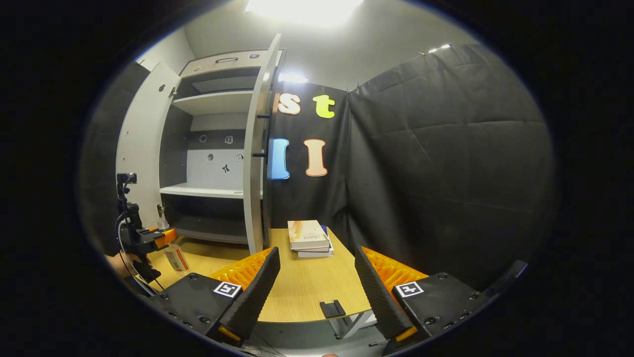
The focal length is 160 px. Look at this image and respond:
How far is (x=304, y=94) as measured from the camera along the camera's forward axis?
1.13m

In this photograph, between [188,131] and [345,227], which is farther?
[345,227]

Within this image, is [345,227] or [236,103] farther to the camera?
[345,227]

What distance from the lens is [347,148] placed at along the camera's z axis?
4.001 feet

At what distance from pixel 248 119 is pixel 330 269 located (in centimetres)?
66.0

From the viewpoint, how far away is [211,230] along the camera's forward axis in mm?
593

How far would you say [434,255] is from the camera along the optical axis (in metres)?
0.53

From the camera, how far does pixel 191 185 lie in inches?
25.91

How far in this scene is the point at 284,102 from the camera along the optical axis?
1051mm

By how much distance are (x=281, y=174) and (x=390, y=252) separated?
2.862 ft

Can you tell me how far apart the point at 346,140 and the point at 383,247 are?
0.95 meters

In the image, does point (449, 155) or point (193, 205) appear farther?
point (193, 205)

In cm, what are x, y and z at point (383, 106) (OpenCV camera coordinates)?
(44.3, -56.6, 85.9)

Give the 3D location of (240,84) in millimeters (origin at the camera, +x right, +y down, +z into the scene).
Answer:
(-405, -588, 608)

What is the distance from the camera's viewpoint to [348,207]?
116.6cm

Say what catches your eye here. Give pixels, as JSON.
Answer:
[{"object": "bottle", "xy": [176, 255]}]

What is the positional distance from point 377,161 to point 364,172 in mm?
140

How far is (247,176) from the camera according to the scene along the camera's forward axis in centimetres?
29.2
